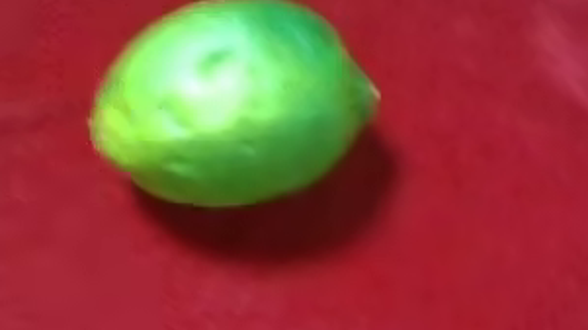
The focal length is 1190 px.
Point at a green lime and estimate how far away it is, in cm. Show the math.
Location: (233, 98)
Edge pixels: (146, 190), (320, 16)
Apparent size = √((320 − 146)² + (190 − 16)²) = 246 px
Actual size ≈ 7.7 cm
Depth = focal length × actual size ÷ apparent size = 1190 × 7.7 ÷ 246 = 37.2 cm
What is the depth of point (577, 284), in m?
0.407
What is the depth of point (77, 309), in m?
0.402
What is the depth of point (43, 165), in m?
0.413
